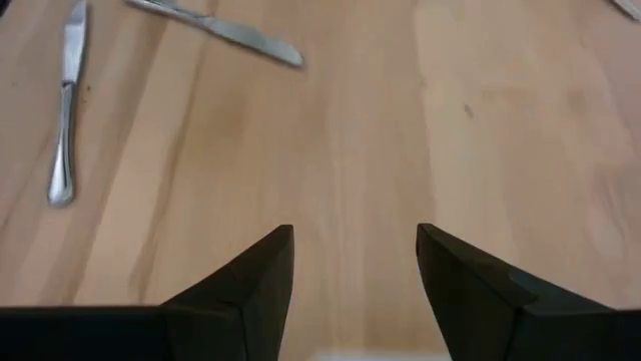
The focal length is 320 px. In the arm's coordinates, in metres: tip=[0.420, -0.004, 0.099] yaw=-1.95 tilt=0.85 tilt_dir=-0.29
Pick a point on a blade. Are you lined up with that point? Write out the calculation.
Blade: at (234, 31)
Where the gripper would land if lowered vertically: (354, 288)
Gap right in the picture ≈ -0.103 m
Gap up in the picture ≈ 0.230 m
Picture right, in the arm's axes = (cos(yaw), sin(yaw)) = (cos(-1.95), sin(-1.95)) = (-0.370, -0.929)
Picture up, in the arm's axes = (-sin(yaw), cos(yaw)) = (0.929, -0.370)
Move = gap right × picture right + gap up × picture up = -0.103 × (-0.370, -0.929) + 0.230 × (0.929, -0.370) = (0.252, 0.011) m
Goal = tip + move = (0.420, -0.004) + (0.252, 0.011) = (0.672, 0.007) m
Distance to move = √(0.252² + 0.011²) = 0.252 m
Lined up (within 0.02 m)? 0.252 ≥ 0.02, so no
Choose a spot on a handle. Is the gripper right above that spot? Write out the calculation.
Handle: at (61, 184)
Where the gripper would land if lowered vertically: (354, 288)
Gap right in the picture ≈ -0.218 m
Gap up in the picture ≈ 0.076 m
Picture right, in the arm's axes = (cos(yaw), sin(yaw)) = (cos(-1.95), sin(-1.95)) = (-0.370, -0.929)
Picture up, in the arm's axes = (-sin(yaw), cos(yaw)) = (0.929, -0.370)
Move = gap right × picture right + gap up × picture up = -0.218 × (-0.370, -0.929) + 0.076 × (0.929, -0.370) = (0.151, 0.174) m
Goal = tip + move = (0.420, -0.004) + (0.151, 0.174) = (0.571, 0.170) m
Distance to move = √(0.151² + 0.174²) = 0.230 m
Lined up (within 0.02 m)? 0.230 ≥ 0.02, so no
